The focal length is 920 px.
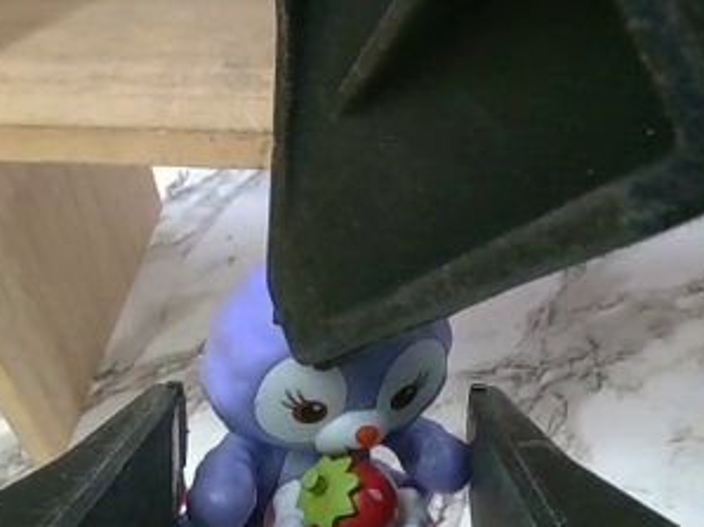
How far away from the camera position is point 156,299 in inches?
21.47

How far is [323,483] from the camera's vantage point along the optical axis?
0.412 ft

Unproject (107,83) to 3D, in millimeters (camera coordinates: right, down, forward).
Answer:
(-84, -62, 321)

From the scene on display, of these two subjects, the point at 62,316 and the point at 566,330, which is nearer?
the point at 62,316

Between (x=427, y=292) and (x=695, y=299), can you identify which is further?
(x=695, y=299)

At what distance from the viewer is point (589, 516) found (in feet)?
0.29

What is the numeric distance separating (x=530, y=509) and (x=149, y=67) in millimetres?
267

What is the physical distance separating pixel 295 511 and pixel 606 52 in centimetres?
8.4

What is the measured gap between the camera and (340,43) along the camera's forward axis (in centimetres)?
9.2

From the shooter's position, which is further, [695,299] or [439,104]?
[695,299]

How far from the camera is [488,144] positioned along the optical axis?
7.9 centimetres

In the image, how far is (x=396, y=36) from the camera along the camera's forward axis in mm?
80

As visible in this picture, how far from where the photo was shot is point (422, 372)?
0.13 m

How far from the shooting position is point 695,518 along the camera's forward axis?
42.2 cm

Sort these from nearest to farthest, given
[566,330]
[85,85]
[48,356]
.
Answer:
[85,85] → [48,356] → [566,330]

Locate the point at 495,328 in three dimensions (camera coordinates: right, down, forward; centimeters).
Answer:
(8.0, 3.6, 51.2)

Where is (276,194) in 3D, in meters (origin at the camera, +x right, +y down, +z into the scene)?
(-0.009, -0.008, 0.111)

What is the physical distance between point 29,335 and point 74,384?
0.198 feet

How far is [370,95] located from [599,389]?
1.368 ft

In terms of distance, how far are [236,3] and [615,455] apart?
27.7 cm

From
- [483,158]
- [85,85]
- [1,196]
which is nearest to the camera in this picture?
[483,158]

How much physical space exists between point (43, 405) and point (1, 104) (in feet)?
0.60

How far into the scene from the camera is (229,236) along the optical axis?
58.0cm
